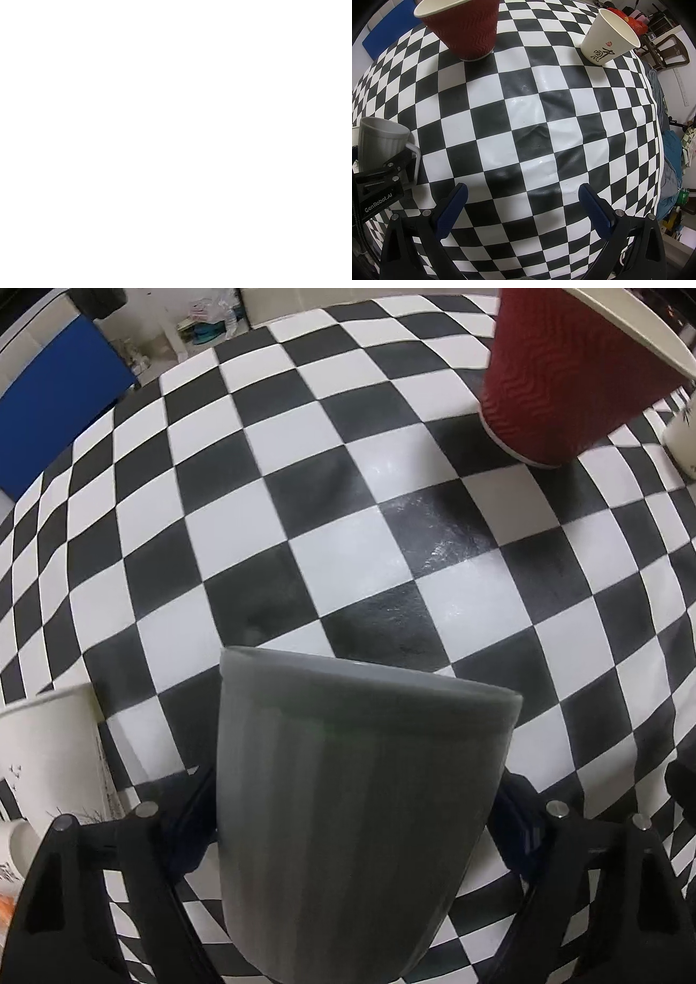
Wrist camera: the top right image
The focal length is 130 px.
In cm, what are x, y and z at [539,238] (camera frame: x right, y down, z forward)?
(2.6, 14.1, 16.9)

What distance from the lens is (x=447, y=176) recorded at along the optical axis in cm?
15.3

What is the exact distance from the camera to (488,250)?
0.530 ft

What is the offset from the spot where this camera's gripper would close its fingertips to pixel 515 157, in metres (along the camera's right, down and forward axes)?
(-0.011, -0.023, 0.032)

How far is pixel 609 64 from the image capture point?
0.571 feet

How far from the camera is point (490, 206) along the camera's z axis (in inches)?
6.29

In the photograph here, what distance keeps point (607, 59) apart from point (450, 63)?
24.3cm

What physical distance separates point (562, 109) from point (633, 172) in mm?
189

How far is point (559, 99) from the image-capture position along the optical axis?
165 millimetres

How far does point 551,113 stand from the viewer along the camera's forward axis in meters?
0.16

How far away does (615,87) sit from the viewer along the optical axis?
0.17m

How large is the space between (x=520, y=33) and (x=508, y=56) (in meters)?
0.06

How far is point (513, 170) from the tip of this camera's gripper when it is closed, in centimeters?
3.5

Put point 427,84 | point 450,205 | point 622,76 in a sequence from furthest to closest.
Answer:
1. point 622,76
2. point 427,84
3. point 450,205

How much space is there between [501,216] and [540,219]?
56 mm

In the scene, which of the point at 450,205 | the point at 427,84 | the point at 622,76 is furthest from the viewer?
the point at 622,76

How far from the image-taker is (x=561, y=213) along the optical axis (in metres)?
0.17

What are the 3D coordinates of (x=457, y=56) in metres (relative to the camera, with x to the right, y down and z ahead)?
(-0.090, -0.125, 0.137)

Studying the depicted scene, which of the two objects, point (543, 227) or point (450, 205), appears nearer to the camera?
point (450, 205)

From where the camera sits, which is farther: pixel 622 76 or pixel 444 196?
pixel 622 76

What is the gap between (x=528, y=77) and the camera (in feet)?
0.52

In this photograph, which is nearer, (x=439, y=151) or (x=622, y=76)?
(x=439, y=151)

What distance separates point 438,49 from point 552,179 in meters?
0.27

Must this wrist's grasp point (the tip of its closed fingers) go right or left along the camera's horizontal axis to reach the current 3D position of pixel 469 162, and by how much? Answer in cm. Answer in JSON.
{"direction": "left", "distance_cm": 6.8}

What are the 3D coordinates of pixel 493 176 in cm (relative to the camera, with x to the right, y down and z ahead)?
(-3.7, 3.6, 15.9)

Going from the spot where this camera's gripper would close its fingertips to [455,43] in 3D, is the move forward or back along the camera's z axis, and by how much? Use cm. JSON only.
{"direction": "back", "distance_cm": 2.8}

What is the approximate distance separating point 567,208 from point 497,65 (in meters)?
0.23
